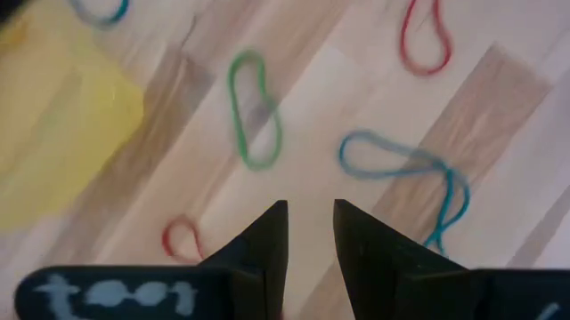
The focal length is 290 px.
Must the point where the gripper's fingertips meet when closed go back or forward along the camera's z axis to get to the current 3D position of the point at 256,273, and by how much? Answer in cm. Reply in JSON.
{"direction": "back", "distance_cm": 5.3}

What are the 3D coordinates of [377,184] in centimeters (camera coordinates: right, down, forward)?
(5.8, 1.4, 18.5)

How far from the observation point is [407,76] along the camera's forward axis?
7.22 inches

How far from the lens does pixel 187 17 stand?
0.188 m

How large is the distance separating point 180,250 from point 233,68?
125mm

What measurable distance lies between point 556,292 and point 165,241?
19.6 cm

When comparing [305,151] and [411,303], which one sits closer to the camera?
[411,303]

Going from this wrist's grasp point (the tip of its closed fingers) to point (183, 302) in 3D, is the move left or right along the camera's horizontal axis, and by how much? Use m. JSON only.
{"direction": "left", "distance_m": 0.023}

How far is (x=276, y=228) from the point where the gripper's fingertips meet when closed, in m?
0.032

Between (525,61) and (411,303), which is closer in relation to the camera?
(411,303)

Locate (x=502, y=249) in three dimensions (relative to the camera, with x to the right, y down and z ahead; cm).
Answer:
(13.8, 5.5, 18.3)

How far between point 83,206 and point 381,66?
0.218 metres

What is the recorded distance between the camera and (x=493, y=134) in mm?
182

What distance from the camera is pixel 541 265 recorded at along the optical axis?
0.182 m

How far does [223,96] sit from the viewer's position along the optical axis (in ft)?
0.617

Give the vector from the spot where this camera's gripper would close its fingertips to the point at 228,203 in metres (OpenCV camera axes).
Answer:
(-0.048, 0.007, 0.079)

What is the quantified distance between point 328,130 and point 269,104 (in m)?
0.041

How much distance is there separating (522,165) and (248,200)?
17.7cm

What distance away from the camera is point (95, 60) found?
0.191 metres

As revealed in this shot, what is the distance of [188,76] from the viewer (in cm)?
18.9

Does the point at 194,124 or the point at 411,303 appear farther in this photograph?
the point at 194,124

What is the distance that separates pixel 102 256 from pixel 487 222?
0.254 meters

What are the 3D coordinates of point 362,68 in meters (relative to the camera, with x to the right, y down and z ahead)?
(0.049, -0.060, 0.184)

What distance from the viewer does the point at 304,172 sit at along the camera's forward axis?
18.7 centimetres

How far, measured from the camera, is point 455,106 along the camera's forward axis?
182mm
